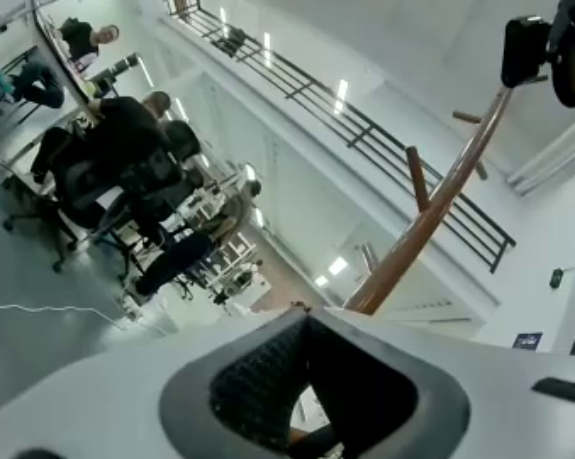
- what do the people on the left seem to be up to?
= working at desks, one standing
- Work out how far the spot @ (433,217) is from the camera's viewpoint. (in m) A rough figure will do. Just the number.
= 0.3
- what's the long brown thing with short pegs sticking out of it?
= a wooden coat stand, it looks like
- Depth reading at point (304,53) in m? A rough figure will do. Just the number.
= 4.9
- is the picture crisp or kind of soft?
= soft and a bit blurry
